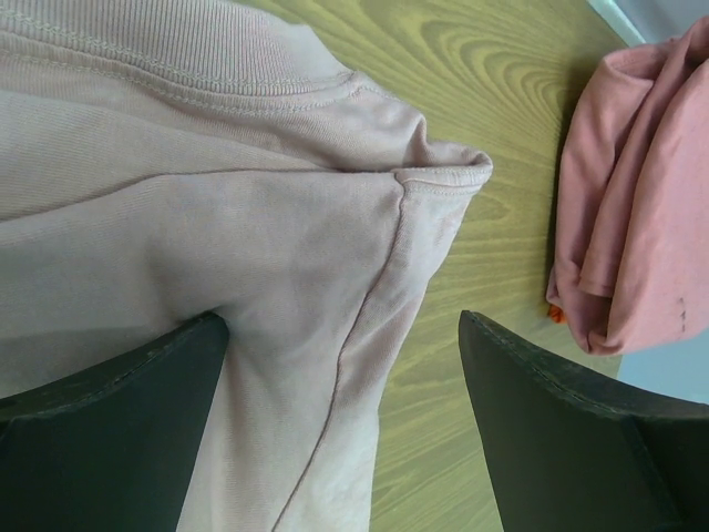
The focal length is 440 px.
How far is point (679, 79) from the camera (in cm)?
25.7
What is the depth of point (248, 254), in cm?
14.0
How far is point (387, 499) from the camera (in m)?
0.255
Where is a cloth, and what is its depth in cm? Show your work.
Position in the image: (628, 283)
Opposite edges: (628, 50), (628, 351)
Size in pixels = 351 − 50 = 301 px
Real size ≈ 19.3 cm
Depth = focal length × real size / size in pixels = 440 × 19.3 / 301 = 28.2 cm
